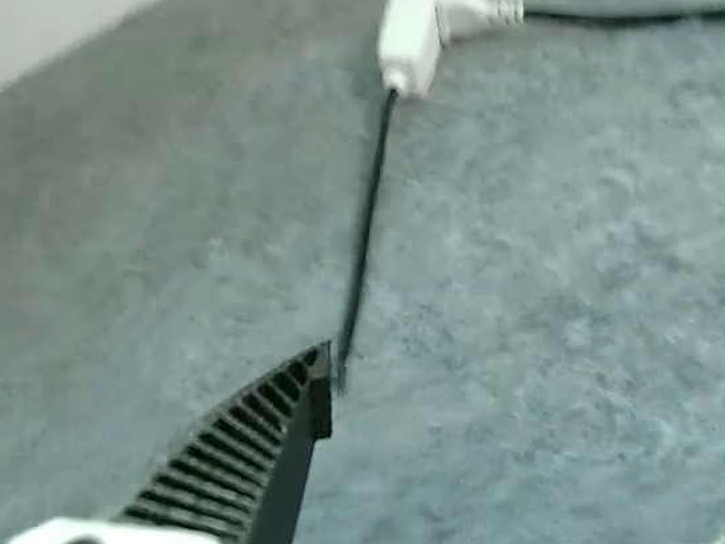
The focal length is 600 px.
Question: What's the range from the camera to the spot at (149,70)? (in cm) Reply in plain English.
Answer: The spot at (149,70) sits about 28.6 centimeters away.

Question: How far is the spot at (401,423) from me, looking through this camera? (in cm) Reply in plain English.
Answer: Looks like 19.4 centimeters.

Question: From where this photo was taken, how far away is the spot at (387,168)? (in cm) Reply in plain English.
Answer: Roughly 22.8 centimeters.

